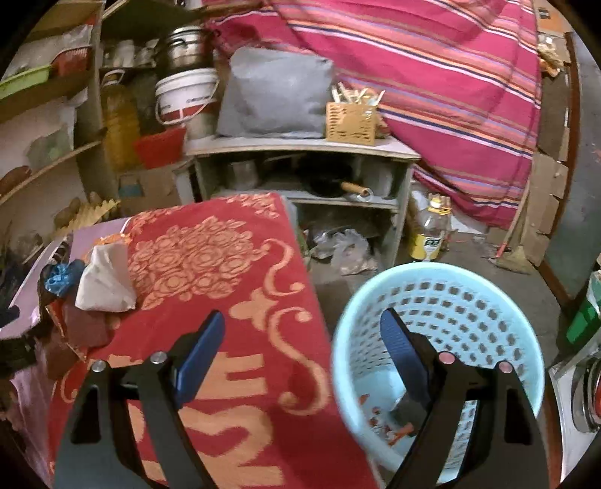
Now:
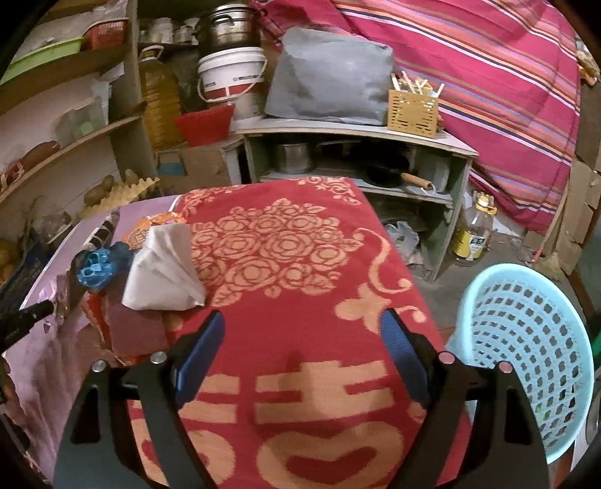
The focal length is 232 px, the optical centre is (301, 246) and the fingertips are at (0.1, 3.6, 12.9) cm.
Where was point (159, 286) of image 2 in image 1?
[100, 292]
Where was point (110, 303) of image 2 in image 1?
[68, 306]
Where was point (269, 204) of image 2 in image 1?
[199, 222]
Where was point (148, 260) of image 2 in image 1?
[92, 272]
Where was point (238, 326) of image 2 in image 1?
[157, 324]
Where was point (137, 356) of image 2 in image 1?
[87, 348]
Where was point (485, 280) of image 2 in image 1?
[383, 281]
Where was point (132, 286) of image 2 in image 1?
[81, 292]
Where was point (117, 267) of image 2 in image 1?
[72, 278]
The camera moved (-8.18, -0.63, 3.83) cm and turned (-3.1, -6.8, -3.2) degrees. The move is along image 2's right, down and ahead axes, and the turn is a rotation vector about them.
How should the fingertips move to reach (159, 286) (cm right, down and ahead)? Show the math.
In image 1: (100, 292)
Lens distortion: too large to triangulate
Estimated depth ~ 17.7 cm
Right of the camera ~ -12.8 cm
Down from the camera ~ 3.5 cm
Offset = (right, down, depth) - fingertips = (-12.8, 3.5, 17.7) - (0.1, 3.6, 12.9) = (-12.9, -0.1, 4.8) cm
Would closing now pinch that exact spot? no
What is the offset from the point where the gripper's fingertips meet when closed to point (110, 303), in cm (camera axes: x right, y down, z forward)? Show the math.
In image 1: (68, 306)
Lens distortion: too large to triangulate
Estimated depth ~ 15.3 cm
Right of the camera ~ -17.5 cm
Down from the camera ~ 5.2 cm
Offset = (right, down, depth) - fingertips = (-17.5, 5.2, 15.3) - (0.1, 3.6, 12.9) = (-17.6, 1.6, 2.4) cm
Would closing now pinch that exact spot? no
